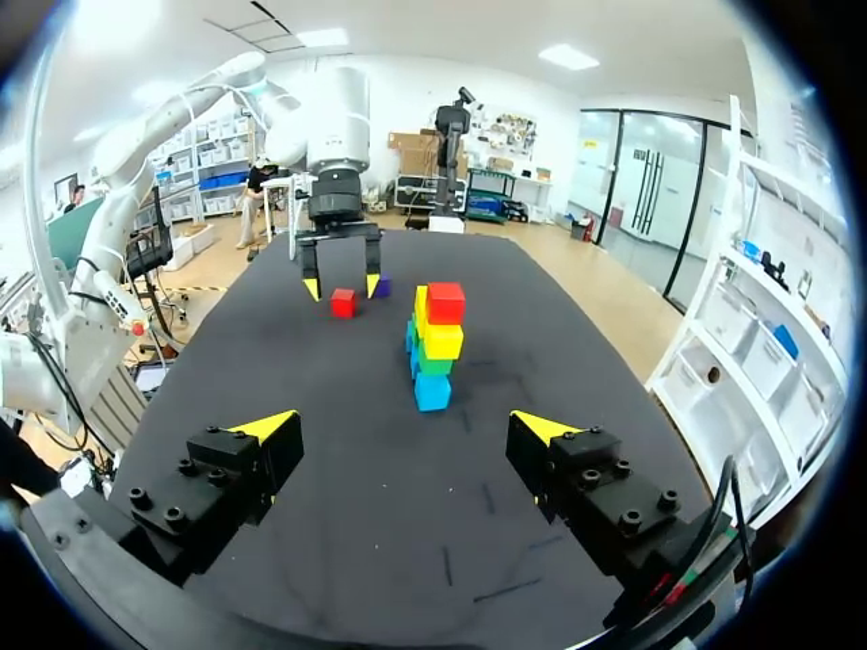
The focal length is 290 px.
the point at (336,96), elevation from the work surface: 32.2 cm
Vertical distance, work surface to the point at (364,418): 0.0 cm
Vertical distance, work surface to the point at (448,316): 10.0 cm
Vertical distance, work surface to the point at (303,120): 28.7 cm
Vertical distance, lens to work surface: 24.3 cm
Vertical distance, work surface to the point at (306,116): 29.2 cm
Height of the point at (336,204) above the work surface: 16.7 cm
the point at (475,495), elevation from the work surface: 0.0 cm
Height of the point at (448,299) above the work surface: 11.7 cm
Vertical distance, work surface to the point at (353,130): 26.6 cm
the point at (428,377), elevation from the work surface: 3.3 cm
